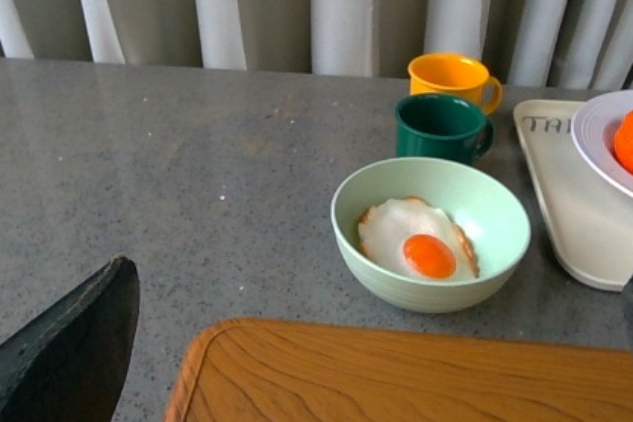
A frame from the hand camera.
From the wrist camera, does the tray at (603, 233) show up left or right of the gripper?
right

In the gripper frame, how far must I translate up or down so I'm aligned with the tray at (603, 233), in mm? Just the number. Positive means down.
221

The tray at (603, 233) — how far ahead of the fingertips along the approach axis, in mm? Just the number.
298

